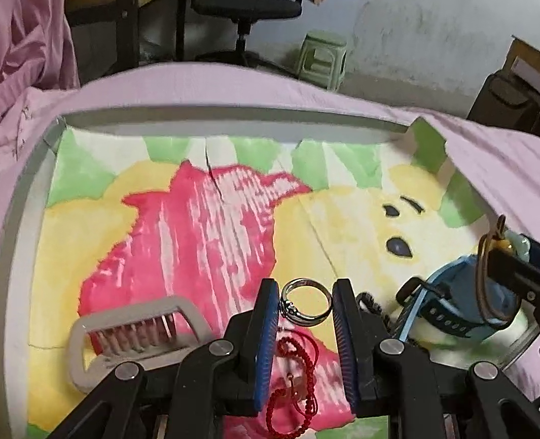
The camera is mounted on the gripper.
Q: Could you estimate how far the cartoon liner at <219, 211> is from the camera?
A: Close to 8.0 in.
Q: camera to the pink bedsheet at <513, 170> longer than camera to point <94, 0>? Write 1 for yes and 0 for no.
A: 0
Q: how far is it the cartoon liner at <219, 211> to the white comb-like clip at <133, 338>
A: That's roughly 4.1 in.
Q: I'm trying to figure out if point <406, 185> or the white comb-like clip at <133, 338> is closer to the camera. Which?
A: The white comb-like clip at <133, 338>, by the look of it.
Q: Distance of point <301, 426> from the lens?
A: Its depth is about 4.5 in.
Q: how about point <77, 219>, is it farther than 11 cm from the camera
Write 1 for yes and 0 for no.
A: 1
